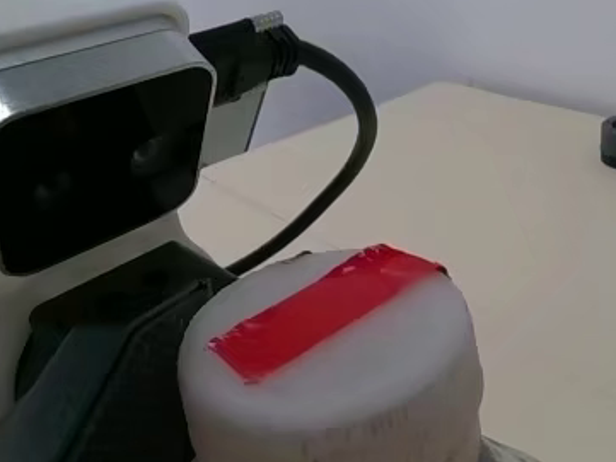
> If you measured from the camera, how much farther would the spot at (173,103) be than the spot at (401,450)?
around 43 mm
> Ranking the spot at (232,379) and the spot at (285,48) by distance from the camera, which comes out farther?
the spot at (285,48)
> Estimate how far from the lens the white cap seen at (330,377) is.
around 80 mm
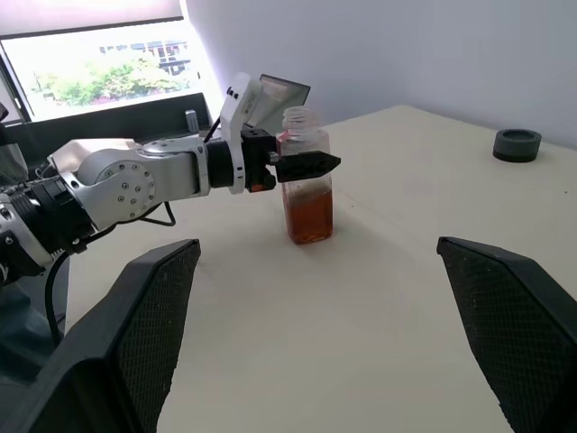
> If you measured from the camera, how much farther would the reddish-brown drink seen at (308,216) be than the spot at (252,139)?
around 57 mm
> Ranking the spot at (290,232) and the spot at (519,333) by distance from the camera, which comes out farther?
the spot at (290,232)
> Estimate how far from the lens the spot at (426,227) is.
around 438 mm
